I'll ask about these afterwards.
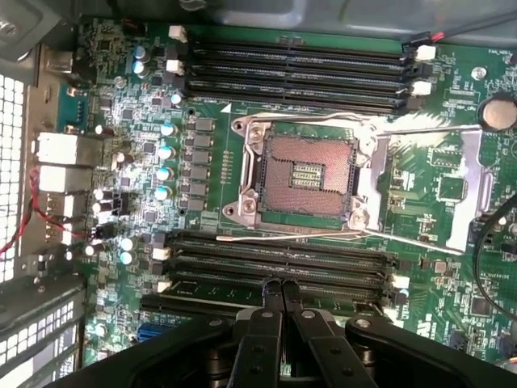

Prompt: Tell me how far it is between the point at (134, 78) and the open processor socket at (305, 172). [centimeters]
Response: 13.0

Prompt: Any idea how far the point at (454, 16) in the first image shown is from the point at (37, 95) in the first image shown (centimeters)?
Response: 23.8

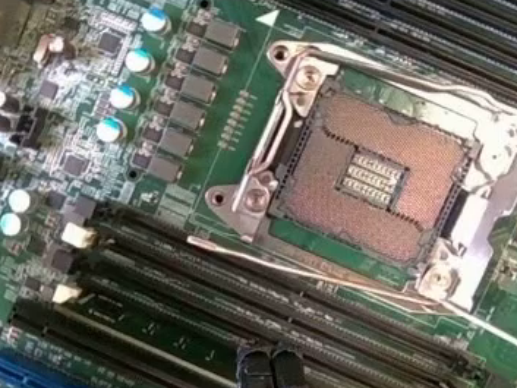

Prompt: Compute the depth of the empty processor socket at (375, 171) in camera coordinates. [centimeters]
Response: 20.7

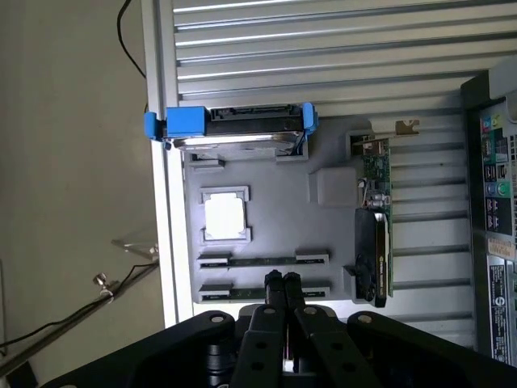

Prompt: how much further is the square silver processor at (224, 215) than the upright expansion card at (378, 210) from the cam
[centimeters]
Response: 5.9

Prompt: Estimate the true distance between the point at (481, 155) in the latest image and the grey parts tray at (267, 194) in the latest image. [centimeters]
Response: 23.6

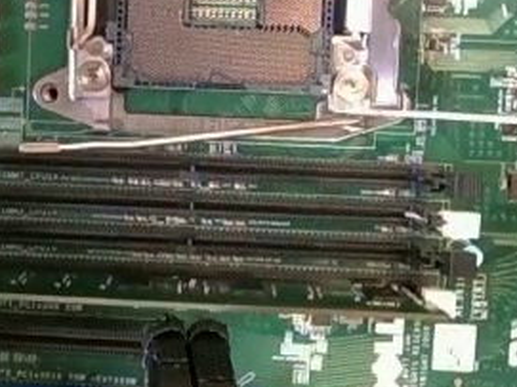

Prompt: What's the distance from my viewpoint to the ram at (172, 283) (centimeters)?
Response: 20.9

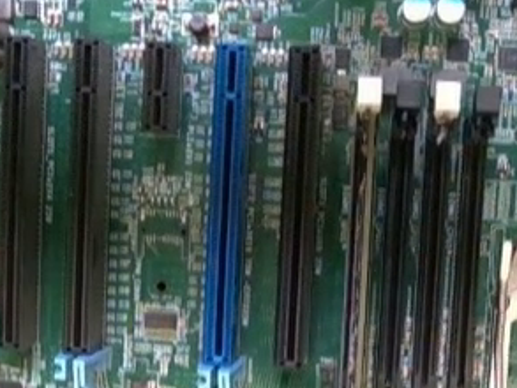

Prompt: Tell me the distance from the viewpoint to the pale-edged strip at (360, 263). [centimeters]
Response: 19.7

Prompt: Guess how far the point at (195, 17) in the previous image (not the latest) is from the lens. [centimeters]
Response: 20.3

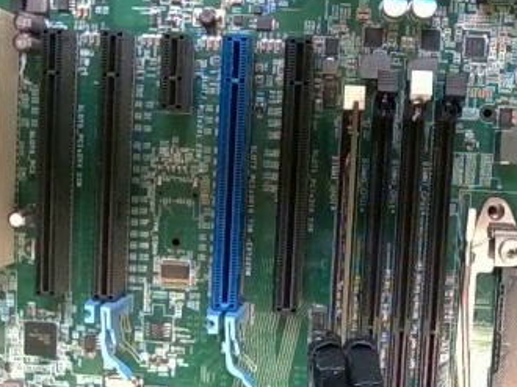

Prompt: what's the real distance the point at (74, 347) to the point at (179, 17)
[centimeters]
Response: 12.1

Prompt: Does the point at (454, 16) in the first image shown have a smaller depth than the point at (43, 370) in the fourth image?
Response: yes

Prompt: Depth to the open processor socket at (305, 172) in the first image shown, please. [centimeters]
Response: 20.4

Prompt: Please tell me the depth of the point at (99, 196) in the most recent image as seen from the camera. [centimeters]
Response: 21.0

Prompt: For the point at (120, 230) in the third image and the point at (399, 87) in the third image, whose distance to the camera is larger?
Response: point at (120, 230) in the third image

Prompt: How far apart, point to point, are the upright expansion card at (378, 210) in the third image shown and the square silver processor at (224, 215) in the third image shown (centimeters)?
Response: 16.0

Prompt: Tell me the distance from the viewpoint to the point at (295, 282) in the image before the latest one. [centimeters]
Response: 19.6

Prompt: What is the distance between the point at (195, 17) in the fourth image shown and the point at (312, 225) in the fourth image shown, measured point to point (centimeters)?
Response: 6.5

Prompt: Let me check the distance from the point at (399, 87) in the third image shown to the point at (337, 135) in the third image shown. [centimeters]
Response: 9.0

